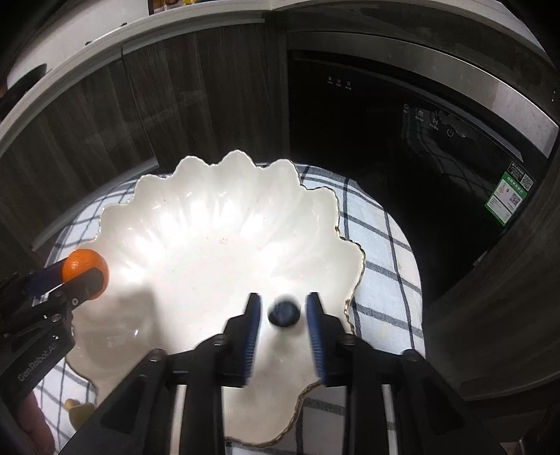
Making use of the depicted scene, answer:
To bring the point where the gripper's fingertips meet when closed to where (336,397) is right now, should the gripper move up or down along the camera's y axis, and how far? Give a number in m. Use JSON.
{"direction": "down", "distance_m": 0.088}

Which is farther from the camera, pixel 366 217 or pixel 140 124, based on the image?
pixel 140 124

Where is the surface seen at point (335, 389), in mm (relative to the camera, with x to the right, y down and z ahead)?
(42, 120, 141)

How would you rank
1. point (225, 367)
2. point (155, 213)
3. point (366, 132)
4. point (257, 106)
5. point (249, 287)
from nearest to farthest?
point (225, 367) → point (249, 287) → point (155, 213) → point (366, 132) → point (257, 106)

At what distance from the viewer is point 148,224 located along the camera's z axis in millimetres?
229

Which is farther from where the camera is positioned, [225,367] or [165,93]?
[165,93]

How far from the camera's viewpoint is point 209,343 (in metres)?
0.074

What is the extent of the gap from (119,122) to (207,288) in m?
0.494

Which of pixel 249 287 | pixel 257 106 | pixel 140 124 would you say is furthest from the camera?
pixel 257 106

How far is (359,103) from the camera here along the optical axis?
331mm

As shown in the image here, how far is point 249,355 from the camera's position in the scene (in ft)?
0.246

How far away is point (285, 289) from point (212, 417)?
0.497 feet

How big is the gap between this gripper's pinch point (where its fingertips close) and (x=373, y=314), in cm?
9.9

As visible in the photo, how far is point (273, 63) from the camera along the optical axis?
0.441 metres

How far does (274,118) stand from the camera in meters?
0.583

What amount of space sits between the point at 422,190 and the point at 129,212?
17.39 inches

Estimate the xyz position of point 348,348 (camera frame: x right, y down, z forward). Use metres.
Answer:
(0.025, 0.041, 0.073)

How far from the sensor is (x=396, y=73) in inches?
8.88

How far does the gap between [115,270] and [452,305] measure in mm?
554

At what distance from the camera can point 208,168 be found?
0.766 feet

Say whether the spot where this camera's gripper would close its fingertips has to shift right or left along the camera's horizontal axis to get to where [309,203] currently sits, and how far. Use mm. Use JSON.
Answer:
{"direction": "right", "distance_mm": 22}

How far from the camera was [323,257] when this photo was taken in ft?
0.554

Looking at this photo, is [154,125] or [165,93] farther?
[154,125]

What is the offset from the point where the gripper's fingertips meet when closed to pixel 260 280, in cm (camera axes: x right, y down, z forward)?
(-2.3, 0.0, 7.5)

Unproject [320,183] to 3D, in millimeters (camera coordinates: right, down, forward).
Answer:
(51, -79, 286)

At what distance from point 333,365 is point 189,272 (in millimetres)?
185

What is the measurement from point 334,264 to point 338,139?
394mm
